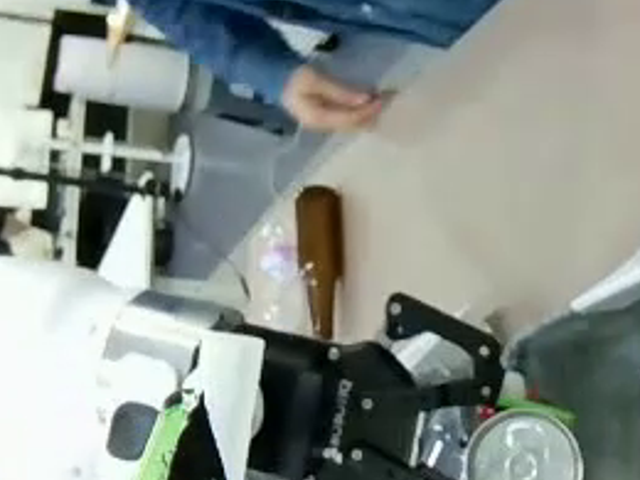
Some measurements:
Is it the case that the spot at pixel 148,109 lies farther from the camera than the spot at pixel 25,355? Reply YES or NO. YES
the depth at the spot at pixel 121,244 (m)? 2.7
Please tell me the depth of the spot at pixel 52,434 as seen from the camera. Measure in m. 0.5
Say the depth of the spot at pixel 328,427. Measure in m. 0.4
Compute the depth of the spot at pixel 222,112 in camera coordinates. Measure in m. 4.1
